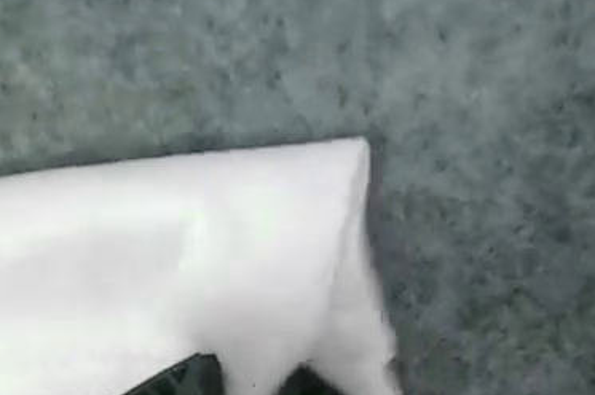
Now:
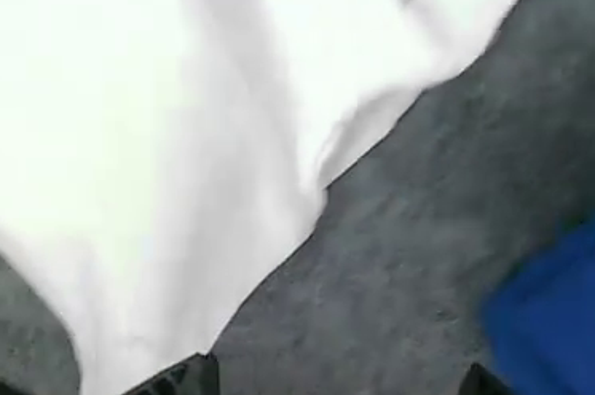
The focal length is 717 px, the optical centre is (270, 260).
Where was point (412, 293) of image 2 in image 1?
out of view
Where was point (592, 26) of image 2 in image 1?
out of view
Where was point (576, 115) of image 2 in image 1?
out of view
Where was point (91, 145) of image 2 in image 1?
out of view
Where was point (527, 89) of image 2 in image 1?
out of view
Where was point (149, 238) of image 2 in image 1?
out of view
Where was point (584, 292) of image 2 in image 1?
out of view
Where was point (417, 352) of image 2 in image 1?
out of view
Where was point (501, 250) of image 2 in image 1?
out of view
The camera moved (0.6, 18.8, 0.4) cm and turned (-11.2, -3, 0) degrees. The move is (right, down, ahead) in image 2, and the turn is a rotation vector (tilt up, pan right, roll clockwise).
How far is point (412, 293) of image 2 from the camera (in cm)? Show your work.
Match in image 1: out of view, so can't triangulate
Estimated depth ≈ 22.2 cm
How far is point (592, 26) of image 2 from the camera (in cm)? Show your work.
Match in image 1: out of view, so can't triangulate
Estimated depth ≈ 18.6 cm
